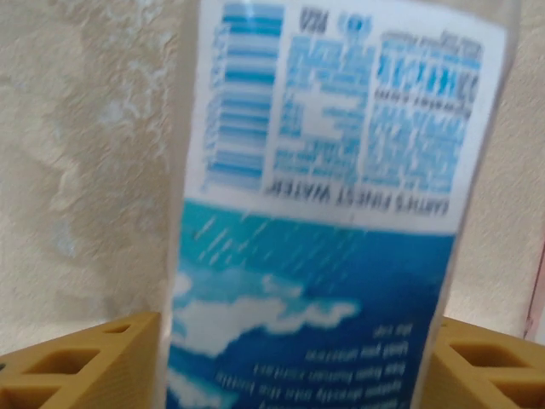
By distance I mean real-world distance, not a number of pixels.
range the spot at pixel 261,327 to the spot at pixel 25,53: 9.1 cm.
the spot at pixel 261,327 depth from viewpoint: 5.4 cm.
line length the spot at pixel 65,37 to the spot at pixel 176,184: 4.7 cm.
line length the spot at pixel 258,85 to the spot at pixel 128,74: 5.7 cm.
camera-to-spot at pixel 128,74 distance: 8.9 cm.
